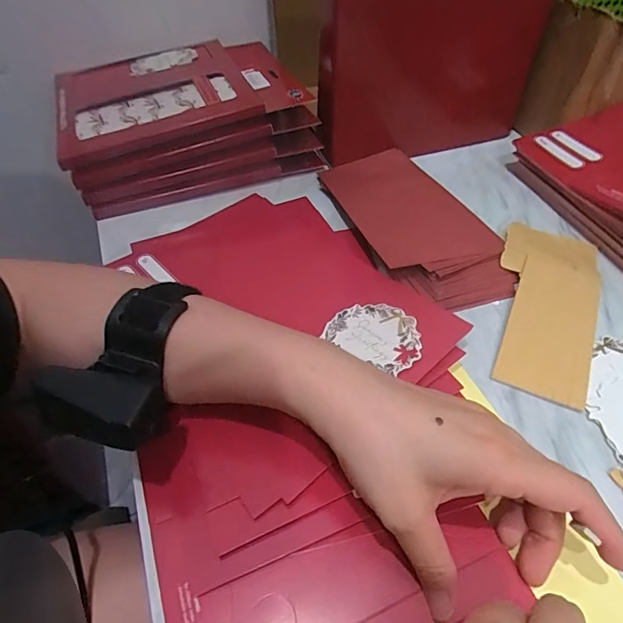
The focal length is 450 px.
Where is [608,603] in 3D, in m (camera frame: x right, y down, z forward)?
(0.153, 0.150, 0.222)

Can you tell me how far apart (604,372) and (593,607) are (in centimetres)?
15.2

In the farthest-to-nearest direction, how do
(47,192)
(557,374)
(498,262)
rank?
(47,192)
(498,262)
(557,374)

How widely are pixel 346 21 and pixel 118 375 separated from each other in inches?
16.70

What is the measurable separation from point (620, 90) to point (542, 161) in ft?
0.405

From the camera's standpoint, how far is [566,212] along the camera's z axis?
42.2 centimetres

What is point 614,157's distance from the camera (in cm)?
41.5

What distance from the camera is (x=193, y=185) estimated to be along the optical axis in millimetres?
442

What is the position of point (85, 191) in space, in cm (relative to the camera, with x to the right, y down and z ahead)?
(-20.0, -10.6, 40.7)

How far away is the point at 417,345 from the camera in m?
0.305

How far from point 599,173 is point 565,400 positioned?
24.0 cm

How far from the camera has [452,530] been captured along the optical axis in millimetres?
244

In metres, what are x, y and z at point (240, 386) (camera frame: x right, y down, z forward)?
(-0.038, 0.041, 0.242)

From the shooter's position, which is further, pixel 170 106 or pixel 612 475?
pixel 170 106

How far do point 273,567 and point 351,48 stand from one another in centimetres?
51.7

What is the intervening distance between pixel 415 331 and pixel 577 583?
16.7 cm

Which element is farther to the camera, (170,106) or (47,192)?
(47,192)

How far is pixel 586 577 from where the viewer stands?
0.754 ft

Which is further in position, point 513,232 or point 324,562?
point 513,232

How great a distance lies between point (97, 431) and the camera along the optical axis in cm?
22.8

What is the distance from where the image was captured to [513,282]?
0.366m

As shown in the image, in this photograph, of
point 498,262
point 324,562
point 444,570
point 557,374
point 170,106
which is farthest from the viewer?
point 170,106

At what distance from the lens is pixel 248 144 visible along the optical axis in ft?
1.424
